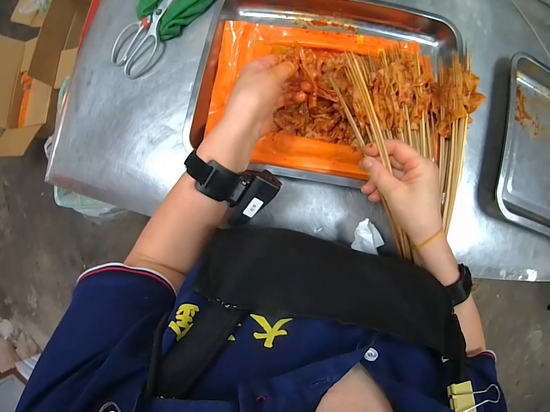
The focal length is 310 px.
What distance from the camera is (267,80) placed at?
0.295 m

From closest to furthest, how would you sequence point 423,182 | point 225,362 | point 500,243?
point 225,362 < point 423,182 < point 500,243

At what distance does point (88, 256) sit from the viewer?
1.191 m

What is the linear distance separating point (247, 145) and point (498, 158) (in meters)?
0.396

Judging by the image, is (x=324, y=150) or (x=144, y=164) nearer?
(x=324, y=150)

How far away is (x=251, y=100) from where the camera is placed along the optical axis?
292 mm

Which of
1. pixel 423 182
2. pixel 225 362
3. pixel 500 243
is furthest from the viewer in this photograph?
pixel 500 243

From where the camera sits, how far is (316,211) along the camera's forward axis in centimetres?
42.2

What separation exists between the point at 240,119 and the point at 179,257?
6.16 inches

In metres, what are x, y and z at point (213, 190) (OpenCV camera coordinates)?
(-0.063, -0.016, 0.311)

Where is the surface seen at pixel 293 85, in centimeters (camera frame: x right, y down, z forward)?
(2.4, -14.9, 35.5)

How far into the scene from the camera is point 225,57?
1.378 ft

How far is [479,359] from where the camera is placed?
0.874 ft

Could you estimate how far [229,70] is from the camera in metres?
0.424

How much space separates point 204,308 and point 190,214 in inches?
5.21

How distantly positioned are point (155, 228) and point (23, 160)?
1.653m

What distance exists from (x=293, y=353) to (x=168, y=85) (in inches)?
17.30

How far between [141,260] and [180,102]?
26.9cm

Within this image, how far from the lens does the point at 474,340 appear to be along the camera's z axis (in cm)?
29.3

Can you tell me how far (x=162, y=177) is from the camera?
17.48 inches

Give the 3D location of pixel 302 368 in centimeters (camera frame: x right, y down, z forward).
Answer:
(1.5, 8.9, 14.8)

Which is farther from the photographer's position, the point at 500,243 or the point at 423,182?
the point at 500,243

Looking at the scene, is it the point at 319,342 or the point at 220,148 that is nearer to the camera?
the point at 319,342
